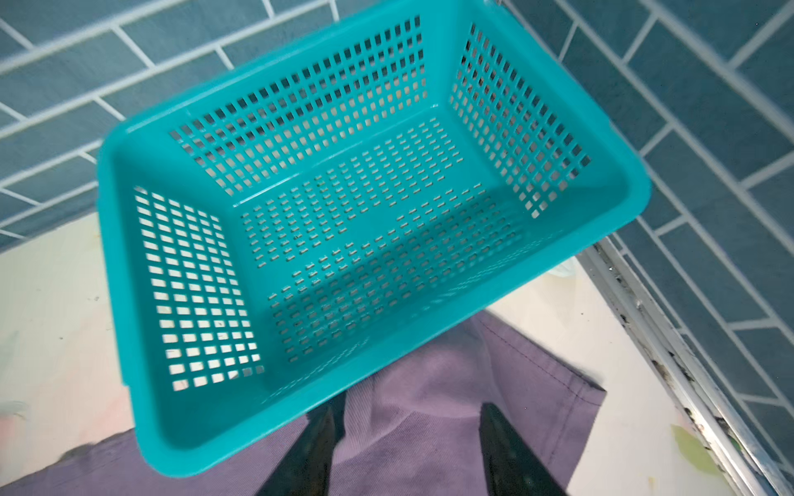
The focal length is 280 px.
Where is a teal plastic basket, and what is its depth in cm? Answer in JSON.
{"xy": [345, 193], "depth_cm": 31.7}
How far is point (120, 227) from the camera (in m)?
0.202
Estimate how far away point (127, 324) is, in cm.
17.9
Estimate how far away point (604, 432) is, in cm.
23.4
